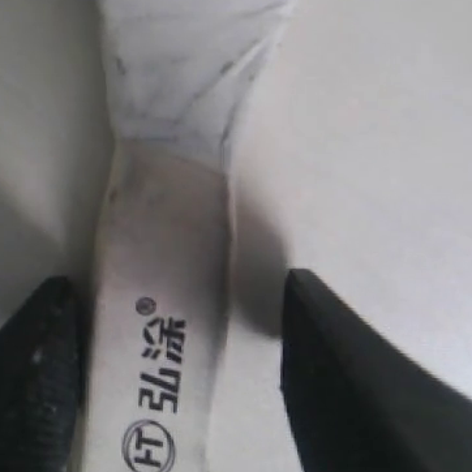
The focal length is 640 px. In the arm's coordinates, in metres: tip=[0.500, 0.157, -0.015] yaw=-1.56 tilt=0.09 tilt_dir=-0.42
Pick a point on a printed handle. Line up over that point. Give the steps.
Printed handle: at (164, 299)
Going straight down, the gripper lands at: (176, 323)
Gap right in the image ~ -0.002 m
Gap up in the image ~ 0.008 m
Image right, in the arm's axes = (cos(yaw), sin(yaw)) = (cos(-1.56), sin(-1.56)) = (0.011, -1.000)
Image up, in the arm's axes = (-sin(yaw), cos(yaw)) = (1.000, 0.011)
Move = gap right * image right + gap up * image up = -0.002 * (0.011, -1.000) + 0.008 * (1.000, 0.011) = (0.008, 0.002) m
Goal = tip + move = (0.500, 0.157) + (0.008, 0.002) = (0.508, 0.159) m
Distance to move = sqrt(0.008**2 + 0.002**2) = 0.008 m
Lined up before moving (within 0.02 m)? 0.008 < 0.02, so yes
